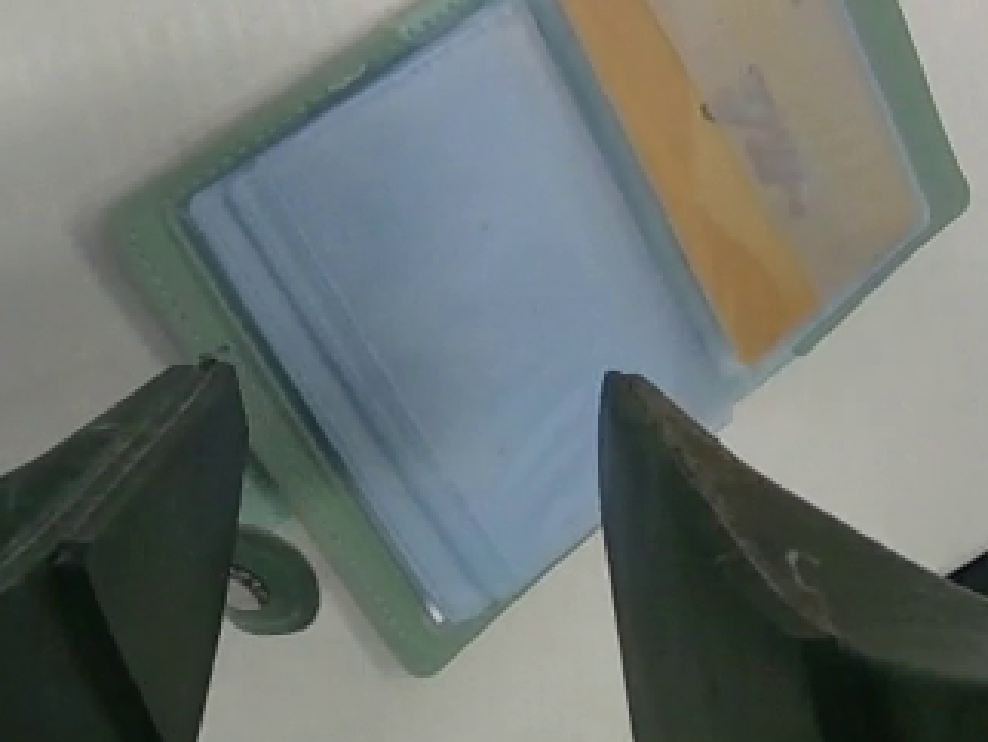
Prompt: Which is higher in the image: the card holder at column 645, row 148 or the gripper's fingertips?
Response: The card holder at column 645, row 148.

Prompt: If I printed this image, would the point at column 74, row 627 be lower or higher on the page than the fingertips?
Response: Lower.

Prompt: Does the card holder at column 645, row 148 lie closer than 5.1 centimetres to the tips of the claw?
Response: No.

